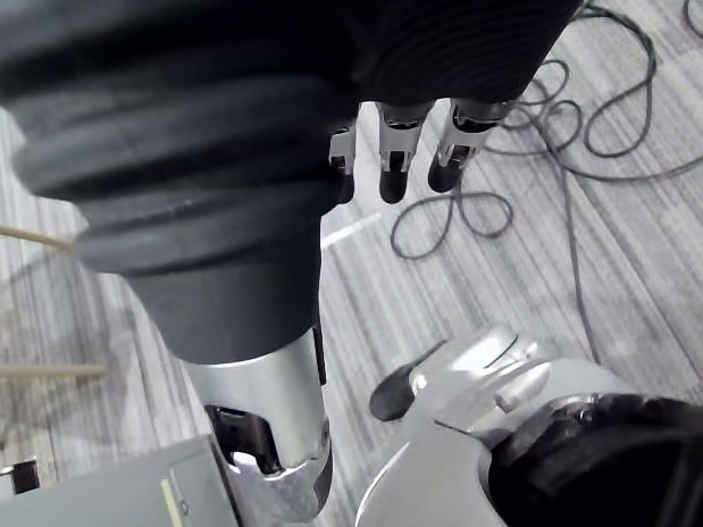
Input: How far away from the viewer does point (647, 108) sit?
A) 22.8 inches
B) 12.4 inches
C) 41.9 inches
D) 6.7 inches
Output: A
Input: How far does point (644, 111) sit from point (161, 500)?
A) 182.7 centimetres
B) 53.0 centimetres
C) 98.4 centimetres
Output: C
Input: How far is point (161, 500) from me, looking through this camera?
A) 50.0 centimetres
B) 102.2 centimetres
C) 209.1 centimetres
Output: A
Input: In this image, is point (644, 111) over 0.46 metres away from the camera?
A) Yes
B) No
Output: A
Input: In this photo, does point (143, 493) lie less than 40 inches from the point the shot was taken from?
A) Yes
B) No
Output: A
